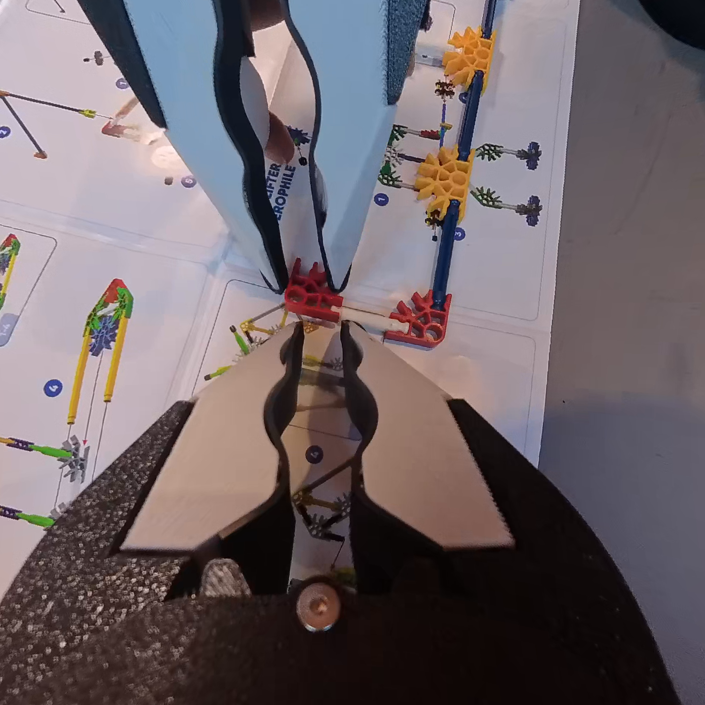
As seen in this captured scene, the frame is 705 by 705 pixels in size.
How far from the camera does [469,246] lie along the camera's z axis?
6.99 inches

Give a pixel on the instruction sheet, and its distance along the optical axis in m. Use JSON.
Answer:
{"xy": [123, 218], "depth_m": 0.164}

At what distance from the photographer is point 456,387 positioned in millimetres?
158

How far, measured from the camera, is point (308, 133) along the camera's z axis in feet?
0.612

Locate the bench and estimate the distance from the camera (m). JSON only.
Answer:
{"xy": [660, 306], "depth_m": 0.178}

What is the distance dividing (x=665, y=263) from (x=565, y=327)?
0.061 metres

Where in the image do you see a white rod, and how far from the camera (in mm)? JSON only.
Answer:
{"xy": [367, 314], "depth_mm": 161}

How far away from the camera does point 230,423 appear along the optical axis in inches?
3.40

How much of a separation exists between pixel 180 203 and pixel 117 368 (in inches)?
3.10

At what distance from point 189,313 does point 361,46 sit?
109mm

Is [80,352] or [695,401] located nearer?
[80,352]

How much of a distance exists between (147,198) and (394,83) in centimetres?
12.2

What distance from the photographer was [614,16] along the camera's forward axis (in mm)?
226

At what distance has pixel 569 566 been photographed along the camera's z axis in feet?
0.204

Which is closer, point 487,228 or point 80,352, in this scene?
point 80,352

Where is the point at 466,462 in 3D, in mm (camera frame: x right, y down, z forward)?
(23, 23, 80)

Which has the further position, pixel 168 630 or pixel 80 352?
pixel 80 352

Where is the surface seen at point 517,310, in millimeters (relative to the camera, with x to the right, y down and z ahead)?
(71, -18, 171)

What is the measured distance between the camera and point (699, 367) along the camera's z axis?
0.171 m

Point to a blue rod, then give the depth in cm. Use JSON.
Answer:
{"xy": [447, 253], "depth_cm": 17.0}

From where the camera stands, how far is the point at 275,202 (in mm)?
175
